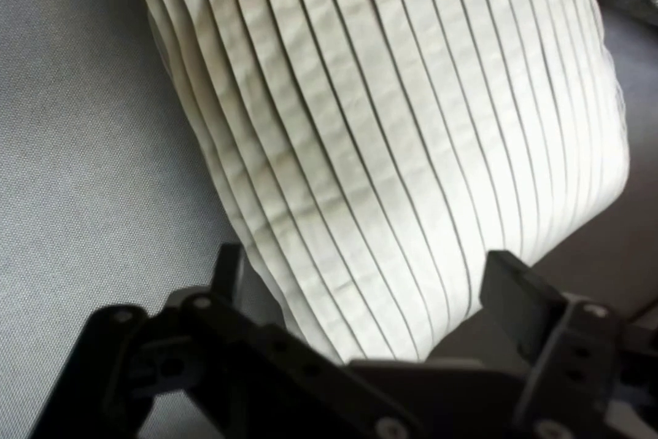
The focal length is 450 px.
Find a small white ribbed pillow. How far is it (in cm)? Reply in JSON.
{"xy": [406, 121], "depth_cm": 20.6}
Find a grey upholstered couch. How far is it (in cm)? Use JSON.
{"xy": [49, 217], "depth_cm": 28.4}
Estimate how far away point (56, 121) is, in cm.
28.7
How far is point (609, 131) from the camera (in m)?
0.25
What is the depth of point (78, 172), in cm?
28.8
